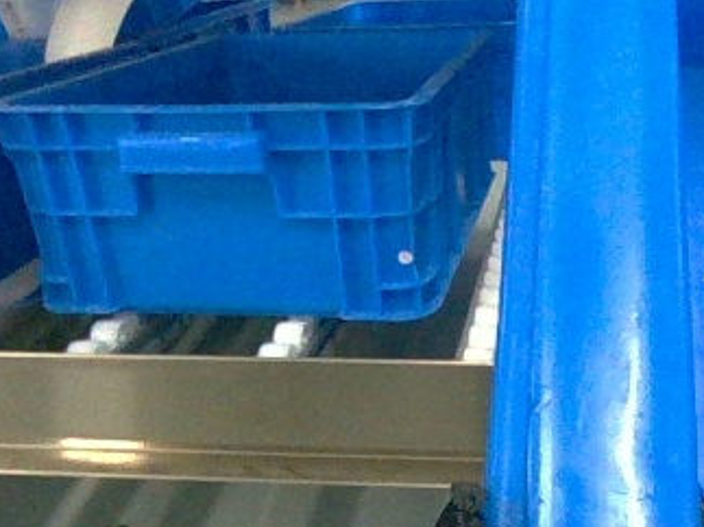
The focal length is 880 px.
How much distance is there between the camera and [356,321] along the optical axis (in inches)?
26.00

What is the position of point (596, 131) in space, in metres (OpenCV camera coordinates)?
(0.027, -0.015, 0.098)

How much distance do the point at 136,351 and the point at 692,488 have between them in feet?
2.23

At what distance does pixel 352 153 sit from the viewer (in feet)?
2.01

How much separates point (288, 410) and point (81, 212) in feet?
0.73

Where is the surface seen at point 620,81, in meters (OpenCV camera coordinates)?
(0.031, -0.021, 0.100)

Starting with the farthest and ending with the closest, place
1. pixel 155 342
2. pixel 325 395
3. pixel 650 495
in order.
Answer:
pixel 155 342, pixel 325 395, pixel 650 495

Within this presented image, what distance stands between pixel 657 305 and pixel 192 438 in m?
0.58

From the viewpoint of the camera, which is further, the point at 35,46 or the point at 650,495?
the point at 35,46

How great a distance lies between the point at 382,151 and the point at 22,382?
291 mm

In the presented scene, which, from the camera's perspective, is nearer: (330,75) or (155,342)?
(155,342)

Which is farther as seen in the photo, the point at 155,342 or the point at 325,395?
the point at 155,342

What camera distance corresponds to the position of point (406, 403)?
580mm

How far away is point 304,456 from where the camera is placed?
621 millimetres

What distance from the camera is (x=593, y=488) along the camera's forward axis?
3.03 inches

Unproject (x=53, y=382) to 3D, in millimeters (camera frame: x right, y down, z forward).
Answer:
(-200, 82, 634)

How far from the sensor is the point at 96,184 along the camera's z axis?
0.68m

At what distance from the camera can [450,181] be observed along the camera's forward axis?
701 mm

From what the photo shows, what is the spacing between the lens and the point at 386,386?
1.893 ft

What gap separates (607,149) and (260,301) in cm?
60.3

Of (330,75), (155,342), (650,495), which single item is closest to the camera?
(650,495)

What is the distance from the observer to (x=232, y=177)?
647mm
